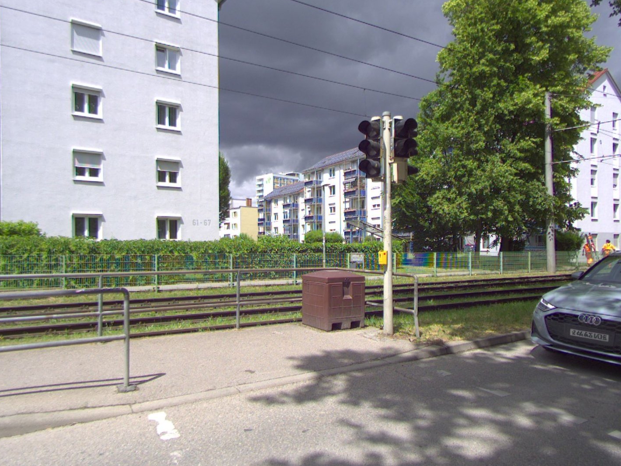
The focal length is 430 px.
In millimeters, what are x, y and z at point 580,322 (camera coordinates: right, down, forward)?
(3340, 1076, 5515)

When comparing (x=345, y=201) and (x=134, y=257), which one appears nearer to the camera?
(x=134, y=257)

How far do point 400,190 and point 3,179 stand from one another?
20.0m

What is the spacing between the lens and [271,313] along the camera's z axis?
9431 mm

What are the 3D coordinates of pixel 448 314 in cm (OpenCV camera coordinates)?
(252, 144, 801)

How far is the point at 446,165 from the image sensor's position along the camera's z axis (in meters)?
26.4

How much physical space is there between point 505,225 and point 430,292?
15.1 m

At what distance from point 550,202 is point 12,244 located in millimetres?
26803

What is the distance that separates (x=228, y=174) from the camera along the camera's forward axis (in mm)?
41264

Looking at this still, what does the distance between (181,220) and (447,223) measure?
49.3ft

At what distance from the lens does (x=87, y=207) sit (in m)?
18.9

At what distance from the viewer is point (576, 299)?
228 inches

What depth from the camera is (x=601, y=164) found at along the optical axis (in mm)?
41662

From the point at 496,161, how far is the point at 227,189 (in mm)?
24643

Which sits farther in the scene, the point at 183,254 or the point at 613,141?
the point at 613,141

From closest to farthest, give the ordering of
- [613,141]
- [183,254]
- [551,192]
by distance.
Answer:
[183,254]
[551,192]
[613,141]

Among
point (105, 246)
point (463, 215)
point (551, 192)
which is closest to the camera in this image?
point (105, 246)

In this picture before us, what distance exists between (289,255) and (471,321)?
36.6ft

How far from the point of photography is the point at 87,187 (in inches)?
747

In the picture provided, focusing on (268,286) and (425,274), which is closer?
(268,286)

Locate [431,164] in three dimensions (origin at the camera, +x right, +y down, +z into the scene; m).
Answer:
(7.11, -3.87, 25.96)

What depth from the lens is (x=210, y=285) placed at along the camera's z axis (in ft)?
44.5

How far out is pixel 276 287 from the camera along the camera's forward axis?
13485 mm
